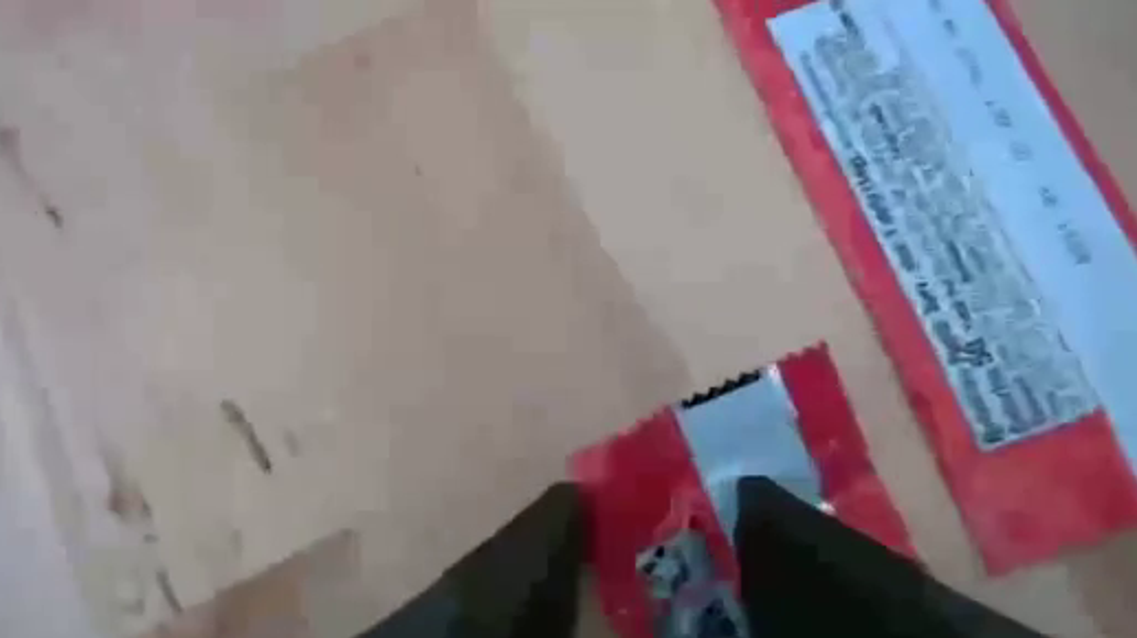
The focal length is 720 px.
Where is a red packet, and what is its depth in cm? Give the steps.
Position in the image: (1091, 416)
Endpoints: (862, 299), (1112, 178)
Size in pixels = √((1112 - 862)² + (299 - 178)²) = 278 px
Actual size ≈ 4.2 cm
Distance = focal length · actual size / size in pixels = 720 · 4.2 / 278 = 10.9 cm
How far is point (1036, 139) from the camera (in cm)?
10.7
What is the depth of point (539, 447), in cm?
10.1
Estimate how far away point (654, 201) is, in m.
0.11
